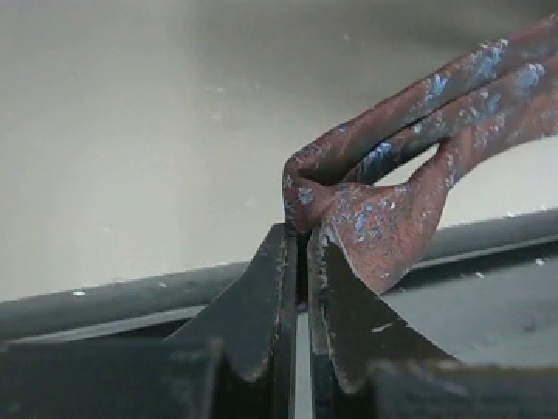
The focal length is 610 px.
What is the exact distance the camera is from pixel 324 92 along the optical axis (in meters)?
0.26

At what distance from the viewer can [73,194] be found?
0.23 meters

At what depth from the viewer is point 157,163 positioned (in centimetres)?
24.2

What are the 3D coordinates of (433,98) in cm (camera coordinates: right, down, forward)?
(6.2, -4.5, 24.0)

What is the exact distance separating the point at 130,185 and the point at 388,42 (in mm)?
124

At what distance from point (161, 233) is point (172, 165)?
3.3 cm

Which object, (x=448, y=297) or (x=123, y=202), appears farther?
(x=448, y=297)

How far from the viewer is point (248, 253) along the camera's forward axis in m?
0.29

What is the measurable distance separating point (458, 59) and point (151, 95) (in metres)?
0.12

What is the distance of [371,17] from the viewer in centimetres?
24.6

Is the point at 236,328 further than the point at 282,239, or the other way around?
the point at 282,239

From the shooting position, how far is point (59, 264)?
24.9 centimetres

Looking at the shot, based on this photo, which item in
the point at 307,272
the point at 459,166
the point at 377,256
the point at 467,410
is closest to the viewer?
the point at 467,410

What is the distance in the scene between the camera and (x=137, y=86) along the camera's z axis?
0.724 ft

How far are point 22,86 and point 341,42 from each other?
0.406 ft

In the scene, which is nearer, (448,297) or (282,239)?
(282,239)

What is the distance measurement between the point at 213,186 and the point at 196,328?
17.6 centimetres

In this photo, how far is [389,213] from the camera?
16.6 cm

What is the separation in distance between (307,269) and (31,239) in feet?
0.52

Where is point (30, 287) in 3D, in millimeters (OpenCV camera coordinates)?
(-100, 31, 250)

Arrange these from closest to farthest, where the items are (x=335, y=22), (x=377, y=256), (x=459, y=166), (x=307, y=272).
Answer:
(x=307, y=272)
(x=377, y=256)
(x=335, y=22)
(x=459, y=166)

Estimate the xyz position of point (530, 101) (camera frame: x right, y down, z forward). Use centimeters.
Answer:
(11.5, -4.9, 26.8)

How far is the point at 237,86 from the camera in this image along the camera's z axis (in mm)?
238
